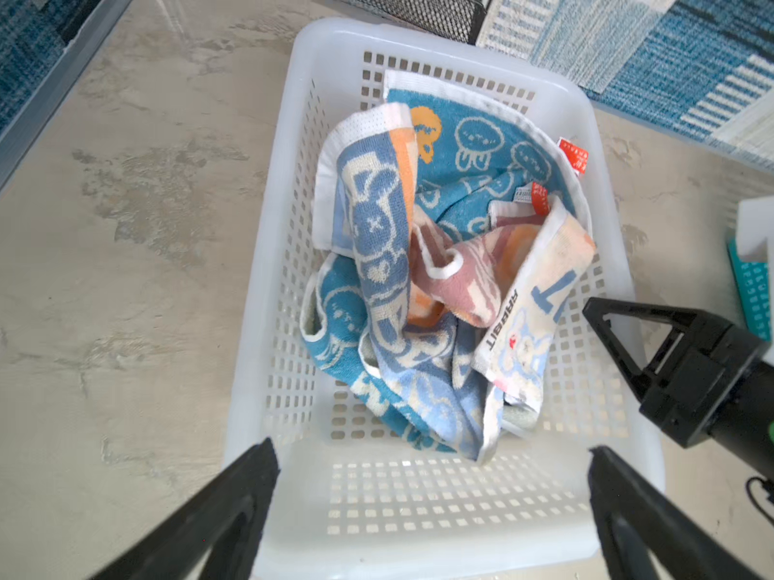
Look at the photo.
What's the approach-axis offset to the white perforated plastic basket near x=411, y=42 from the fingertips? around 25.9 centimetres
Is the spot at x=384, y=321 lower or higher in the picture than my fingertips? higher
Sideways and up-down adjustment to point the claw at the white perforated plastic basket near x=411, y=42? left 1.1 centimetres and up 13.1 centimetres
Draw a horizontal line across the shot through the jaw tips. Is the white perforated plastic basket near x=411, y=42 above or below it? above
